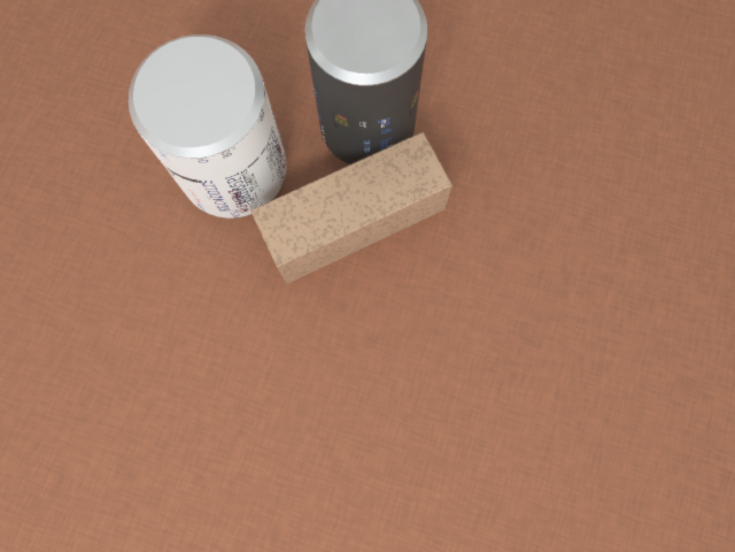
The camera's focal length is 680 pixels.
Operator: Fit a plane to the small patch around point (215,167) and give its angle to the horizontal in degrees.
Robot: 90
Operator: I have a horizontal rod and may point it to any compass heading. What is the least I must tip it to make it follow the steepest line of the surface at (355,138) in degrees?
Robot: 90
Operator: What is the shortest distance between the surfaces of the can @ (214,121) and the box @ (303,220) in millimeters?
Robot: 14
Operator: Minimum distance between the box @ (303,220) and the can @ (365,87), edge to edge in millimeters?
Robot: 6
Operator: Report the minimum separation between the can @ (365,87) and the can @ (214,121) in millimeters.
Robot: 28
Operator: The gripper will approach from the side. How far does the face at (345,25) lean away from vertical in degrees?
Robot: 90
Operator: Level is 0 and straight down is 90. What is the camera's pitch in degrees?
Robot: 77
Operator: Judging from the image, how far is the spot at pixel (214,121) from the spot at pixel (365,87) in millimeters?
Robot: 83
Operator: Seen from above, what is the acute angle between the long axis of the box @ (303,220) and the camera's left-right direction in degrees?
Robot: 26
